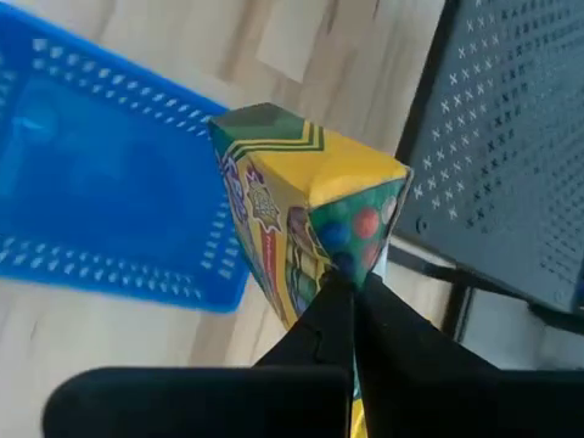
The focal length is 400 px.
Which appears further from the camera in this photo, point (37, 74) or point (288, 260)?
point (37, 74)

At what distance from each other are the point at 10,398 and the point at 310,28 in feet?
1.038

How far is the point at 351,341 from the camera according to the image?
0.223 feet

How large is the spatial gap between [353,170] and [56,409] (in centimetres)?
8.0

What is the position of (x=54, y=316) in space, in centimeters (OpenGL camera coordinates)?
(-14.0, -5.8, -24.2)

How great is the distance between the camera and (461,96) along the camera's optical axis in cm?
20.4

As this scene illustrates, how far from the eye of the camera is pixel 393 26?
1.151 feet

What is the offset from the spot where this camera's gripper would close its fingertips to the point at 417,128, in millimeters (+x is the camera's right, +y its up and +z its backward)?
(45, 64, -86)

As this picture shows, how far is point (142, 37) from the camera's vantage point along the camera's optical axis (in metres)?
0.251

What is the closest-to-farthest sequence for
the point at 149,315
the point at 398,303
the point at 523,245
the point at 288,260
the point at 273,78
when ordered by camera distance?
the point at 398,303, the point at 288,260, the point at 523,245, the point at 149,315, the point at 273,78

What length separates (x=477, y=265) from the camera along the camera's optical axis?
224 millimetres

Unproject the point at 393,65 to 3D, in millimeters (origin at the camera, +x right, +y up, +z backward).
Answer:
(94, 141, -355)

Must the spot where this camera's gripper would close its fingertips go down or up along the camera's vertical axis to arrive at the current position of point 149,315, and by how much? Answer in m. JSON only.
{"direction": "down", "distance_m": 0.046}

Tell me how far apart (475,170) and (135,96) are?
20.0 cm

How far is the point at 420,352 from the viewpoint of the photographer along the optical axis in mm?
62

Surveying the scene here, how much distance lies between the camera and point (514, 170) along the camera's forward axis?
23.4 centimetres

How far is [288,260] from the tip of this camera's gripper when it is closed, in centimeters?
2.1

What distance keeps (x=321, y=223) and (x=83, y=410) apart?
0.222 ft

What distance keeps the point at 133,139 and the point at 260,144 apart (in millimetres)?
161

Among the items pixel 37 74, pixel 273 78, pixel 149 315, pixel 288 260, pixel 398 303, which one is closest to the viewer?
pixel 398 303

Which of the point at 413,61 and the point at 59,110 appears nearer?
the point at 59,110

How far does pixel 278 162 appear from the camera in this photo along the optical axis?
0.361ft

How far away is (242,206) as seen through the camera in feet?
0.437

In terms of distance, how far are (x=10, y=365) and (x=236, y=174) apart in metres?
0.201

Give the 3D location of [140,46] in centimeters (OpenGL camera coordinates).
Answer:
(-9.3, 10.7, -25.1)

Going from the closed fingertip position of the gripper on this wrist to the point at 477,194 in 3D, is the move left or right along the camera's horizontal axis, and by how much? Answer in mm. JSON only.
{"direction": "right", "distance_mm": 88}

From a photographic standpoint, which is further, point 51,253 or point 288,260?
point 51,253
